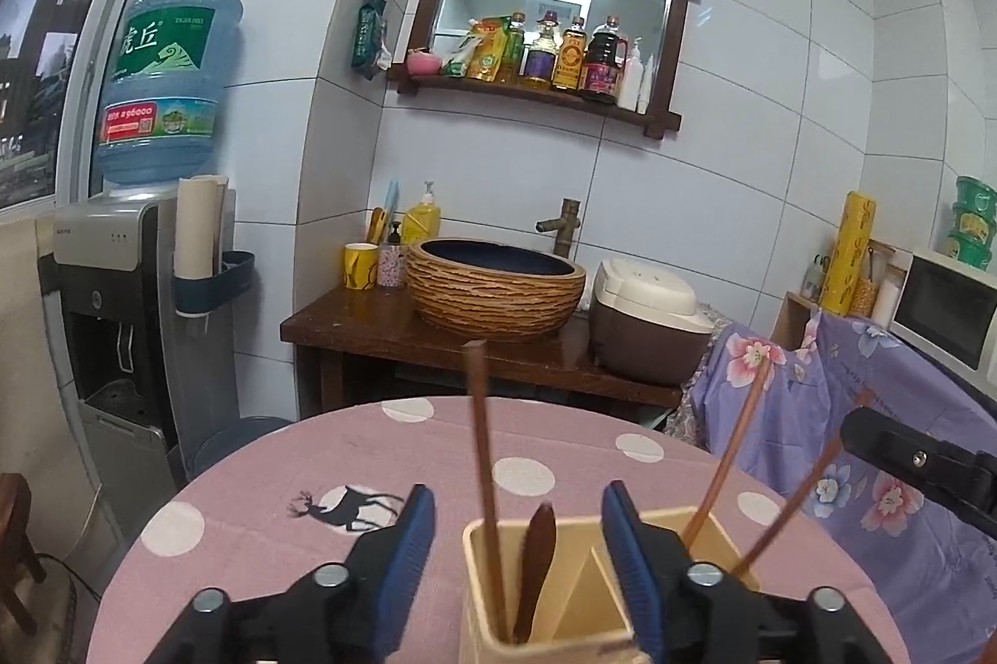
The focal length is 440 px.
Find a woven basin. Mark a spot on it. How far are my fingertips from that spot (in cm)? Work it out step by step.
Where the fingertips would meet: pixel (518, 494), depth ≈ 13.1 cm
Woven basin: pixel (472, 288), depth ≈ 75.4 cm
Forward = object depth - fingertip depth = 75.4 - 13.1 = 62.3 cm
Right of the fingertips ≈ -8.1 cm
Down from the fingertips ≈ -19.9 cm
Total distance = √(forward² + right² + down²) = √(62.3² + (-8.1)² + (-19.9)²) = 65.9 cm
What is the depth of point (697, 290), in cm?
117.8
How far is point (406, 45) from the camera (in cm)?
87.5
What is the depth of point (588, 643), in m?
0.145
